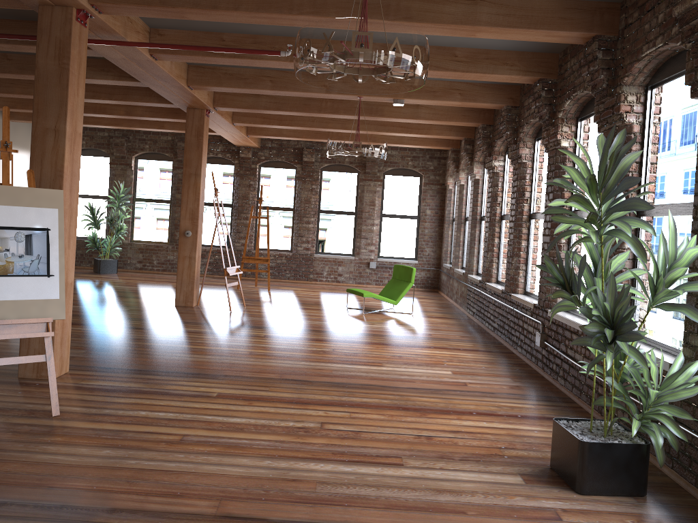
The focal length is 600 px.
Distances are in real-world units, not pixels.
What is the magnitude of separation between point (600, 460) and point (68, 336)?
14.0 ft

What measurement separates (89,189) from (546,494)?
13.4 metres

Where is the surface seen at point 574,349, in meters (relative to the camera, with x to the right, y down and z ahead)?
(2.06, 1.06, 5.53)

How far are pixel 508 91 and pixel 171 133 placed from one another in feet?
29.2

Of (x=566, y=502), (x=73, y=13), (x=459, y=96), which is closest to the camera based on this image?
(x=566, y=502)

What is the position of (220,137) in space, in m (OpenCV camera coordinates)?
(-3.01, -2.26, 14.14)

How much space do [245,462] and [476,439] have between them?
1.64 metres

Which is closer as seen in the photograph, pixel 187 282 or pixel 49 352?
pixel 49 352

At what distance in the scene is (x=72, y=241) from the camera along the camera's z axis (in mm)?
5189

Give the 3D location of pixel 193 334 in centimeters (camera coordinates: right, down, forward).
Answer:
(-187, 122, 726)

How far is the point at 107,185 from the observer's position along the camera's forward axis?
14.4 metres

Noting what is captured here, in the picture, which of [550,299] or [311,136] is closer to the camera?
[550,299]

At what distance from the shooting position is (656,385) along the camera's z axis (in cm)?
343

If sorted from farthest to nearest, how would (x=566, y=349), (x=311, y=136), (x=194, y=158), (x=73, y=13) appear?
(x=311, y=136) → (x=194, y=158) → (x=566, y=349) → (x=73, y=13)

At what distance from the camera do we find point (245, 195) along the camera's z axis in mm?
14194

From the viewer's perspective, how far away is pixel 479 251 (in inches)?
419

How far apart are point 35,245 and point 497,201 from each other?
6.70 meters

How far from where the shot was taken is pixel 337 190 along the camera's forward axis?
14.4 m

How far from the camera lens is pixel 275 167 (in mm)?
14332

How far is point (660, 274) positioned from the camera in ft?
10.7

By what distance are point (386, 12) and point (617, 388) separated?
3.30 metres

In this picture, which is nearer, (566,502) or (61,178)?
(566,502)

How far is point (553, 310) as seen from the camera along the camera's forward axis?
359 centimetres
